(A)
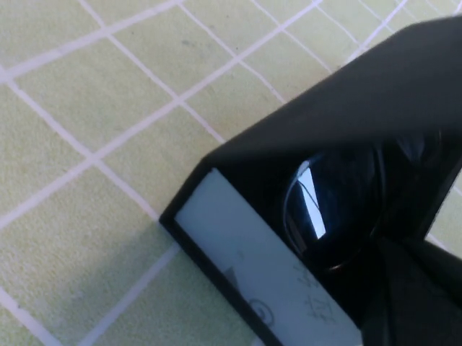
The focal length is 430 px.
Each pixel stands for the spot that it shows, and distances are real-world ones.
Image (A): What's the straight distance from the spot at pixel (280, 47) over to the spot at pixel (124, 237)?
I get 13.5 centimetres.
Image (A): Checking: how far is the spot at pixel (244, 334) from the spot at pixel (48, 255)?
About 6.2 centimetres.
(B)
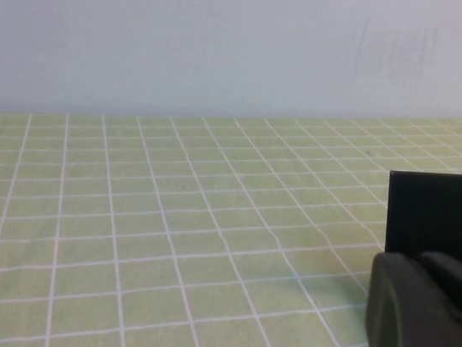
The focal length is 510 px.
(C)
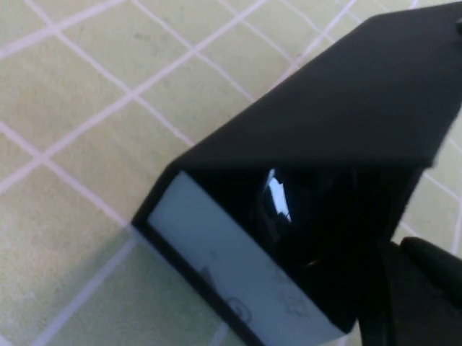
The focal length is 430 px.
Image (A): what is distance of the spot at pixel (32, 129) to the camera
Approximately 13.7 centimetres.
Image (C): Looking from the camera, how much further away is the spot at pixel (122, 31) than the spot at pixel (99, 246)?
By about 5.3 centimetres.
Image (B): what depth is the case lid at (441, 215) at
I'd say 39.7 centimetres.
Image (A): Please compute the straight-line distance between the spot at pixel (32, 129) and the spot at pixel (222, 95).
Best guess: 7.7 centimetres.
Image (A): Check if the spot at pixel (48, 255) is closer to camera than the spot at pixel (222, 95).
Yep.
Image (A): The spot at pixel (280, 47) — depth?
Depth: 22.0 centimetres.
